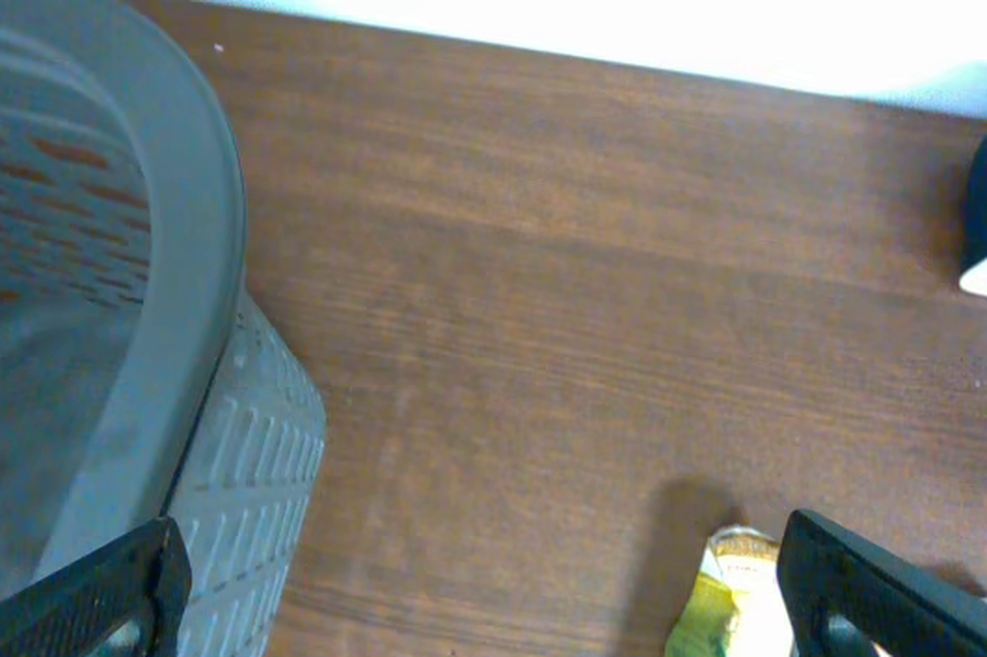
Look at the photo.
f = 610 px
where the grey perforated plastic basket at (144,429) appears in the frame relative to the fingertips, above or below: Above
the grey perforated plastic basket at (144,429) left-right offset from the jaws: Left 6.8 centimetres
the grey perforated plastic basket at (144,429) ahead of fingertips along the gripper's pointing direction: 2.9 centimetres
